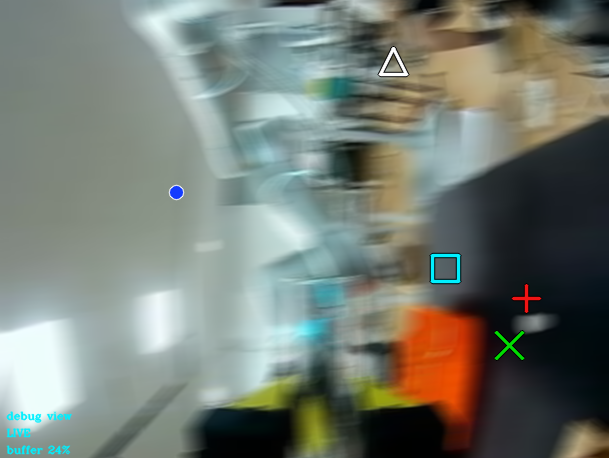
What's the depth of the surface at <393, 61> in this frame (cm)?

356.4 cm.

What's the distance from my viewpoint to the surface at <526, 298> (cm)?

29.8 cm.

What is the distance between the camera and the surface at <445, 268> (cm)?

55.7 cm.

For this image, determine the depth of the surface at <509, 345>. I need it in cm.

31.8 cm.

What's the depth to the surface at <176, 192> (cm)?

348.8 cm.

